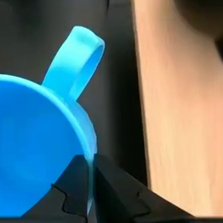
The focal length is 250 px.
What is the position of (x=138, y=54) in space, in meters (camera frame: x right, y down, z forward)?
(0.023, -0.052, 0.241)

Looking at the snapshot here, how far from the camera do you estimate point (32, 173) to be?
0.476 ft

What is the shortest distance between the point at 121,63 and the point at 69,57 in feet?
0.943

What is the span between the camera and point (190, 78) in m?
0.242

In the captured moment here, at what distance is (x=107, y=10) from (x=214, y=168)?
0.280m

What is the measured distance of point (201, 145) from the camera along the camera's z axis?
23.6 centimetres

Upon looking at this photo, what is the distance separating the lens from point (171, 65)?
24.2 cm

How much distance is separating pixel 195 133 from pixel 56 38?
253 millimetres

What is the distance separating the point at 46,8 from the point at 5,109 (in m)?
0.306

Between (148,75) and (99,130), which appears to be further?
(99,130)

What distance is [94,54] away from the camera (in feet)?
0.384

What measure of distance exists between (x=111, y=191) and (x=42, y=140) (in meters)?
0.085

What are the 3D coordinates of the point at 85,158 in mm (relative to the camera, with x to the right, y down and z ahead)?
(-10, 18, 96)

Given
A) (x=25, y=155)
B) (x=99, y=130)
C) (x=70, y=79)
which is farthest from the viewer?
(x=99, y=130)

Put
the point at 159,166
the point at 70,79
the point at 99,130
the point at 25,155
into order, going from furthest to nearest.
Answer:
the point at 99,130 > the point at 159,166 > the point at 25,155 > the point at 70,79

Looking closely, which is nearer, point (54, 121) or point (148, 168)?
point (54, 121)

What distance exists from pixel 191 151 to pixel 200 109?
0.038m

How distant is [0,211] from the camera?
12.2 centimetres

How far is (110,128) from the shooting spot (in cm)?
37.7

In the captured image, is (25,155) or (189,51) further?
(189,51)

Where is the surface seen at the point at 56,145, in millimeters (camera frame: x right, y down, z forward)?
(-33, 20, 147)

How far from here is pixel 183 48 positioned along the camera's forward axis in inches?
9.64

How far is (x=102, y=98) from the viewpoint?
1.250ft
